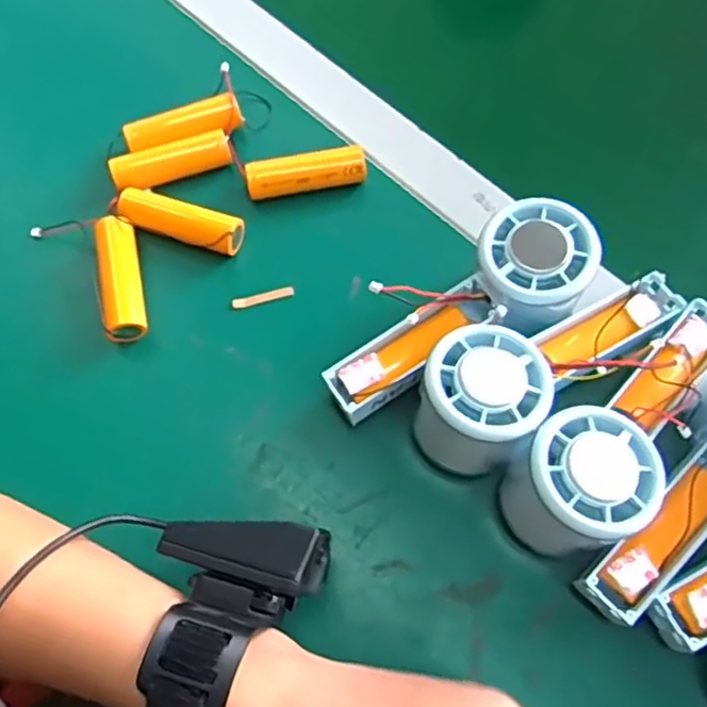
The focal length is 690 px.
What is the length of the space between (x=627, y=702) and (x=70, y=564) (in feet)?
0.828

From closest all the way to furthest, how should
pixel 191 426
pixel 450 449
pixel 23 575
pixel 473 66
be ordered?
pixel 23 575, pixel 450 449, pixel 191 426, pixel 473 66

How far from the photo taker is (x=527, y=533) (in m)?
0.331

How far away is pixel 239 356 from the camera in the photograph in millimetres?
386

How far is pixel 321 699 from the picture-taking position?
24.5cm

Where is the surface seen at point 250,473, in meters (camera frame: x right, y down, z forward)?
(-0.053, 0.062, 0.360)

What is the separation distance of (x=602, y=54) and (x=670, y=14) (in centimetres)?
12.1

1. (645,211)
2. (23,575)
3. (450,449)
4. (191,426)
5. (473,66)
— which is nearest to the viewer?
(23,575)

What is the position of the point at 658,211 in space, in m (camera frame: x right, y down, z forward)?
(0.430, -0.200, 0.978)

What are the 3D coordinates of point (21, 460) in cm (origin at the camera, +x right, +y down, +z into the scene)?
(-17.3, 5.6, 36.2)

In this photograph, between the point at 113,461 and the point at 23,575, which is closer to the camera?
the point at 23,575

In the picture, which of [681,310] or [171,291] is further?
[171,291]

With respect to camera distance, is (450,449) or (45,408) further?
(45,408)

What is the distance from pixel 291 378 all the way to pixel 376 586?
117mm

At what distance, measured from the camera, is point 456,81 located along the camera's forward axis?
1253 millimetres

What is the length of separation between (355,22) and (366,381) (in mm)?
1143

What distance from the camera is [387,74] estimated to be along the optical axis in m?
1.317

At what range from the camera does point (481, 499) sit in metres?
0.348

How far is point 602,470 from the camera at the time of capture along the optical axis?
294mm

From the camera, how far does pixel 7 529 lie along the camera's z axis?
288 millimetres

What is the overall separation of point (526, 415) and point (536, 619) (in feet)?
0.333

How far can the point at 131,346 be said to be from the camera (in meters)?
0.390

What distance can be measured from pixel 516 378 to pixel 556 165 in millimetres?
919
